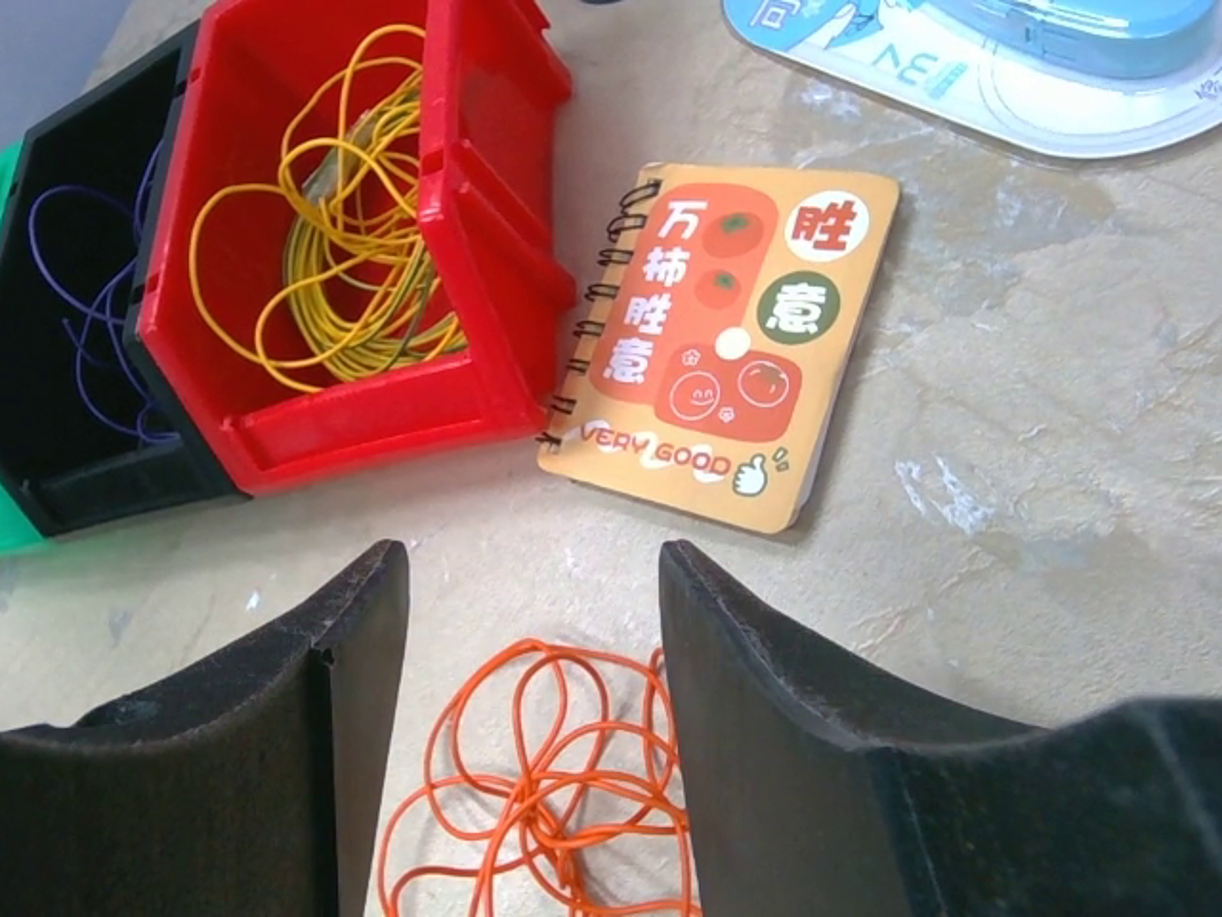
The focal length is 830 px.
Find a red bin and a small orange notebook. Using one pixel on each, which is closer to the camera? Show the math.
Red bin: at (291, 438), depth ≈ 27.1 cm
Small orange notebook: at (741, 256), depth ≈ 23.7 cm
Comparison: 23.7 < 27.1
Closer: small orange notebook
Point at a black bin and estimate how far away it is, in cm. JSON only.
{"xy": [88, 476], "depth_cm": 31.9}
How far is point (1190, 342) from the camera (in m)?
0.18
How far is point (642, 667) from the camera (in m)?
0.23
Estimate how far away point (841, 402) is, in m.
0.22
